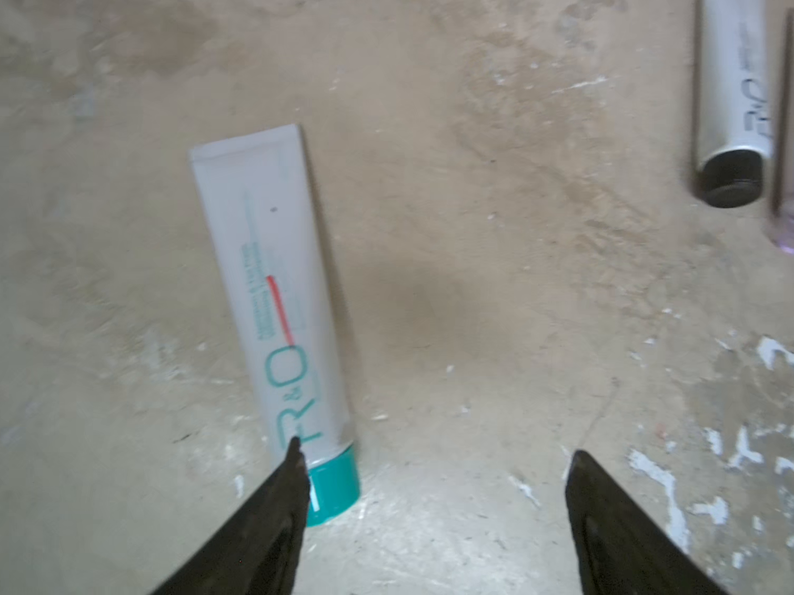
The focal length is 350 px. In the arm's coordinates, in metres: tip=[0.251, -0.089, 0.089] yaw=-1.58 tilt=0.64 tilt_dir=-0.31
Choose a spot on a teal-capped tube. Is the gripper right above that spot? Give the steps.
Teal-capped tube: at (269, 291)
Spot straight below the gripper: (409, 408)
Error right in the picture ≈ -0.060 m
Error up in the picture ≈ 0.050 m
Picture right, in the arm's axes = (cos(yaw), sin(yaw)) = (cos(-1.58), sin(-1.58)) = (-0.009, -1.000)
Picture up, in the arm's axes = (-sin(yaw), cos(yaw)) = (1.000, -0.009)
Move = error right × picture right + error up × picture up = -0.060 × (-0.009, -1.000) + 0.050 × (1.000, -0.009) = (0.051, 0.060) m
New position = tip + move = (0.251, -0.089) + (0.051, 0.060) = (0.302, -0.029) m
Length of the move = √(0.051² + 0.060²) = 0.079 m
Lined up (within 0.02 m)? 0.079 ≥ 0.02, so no
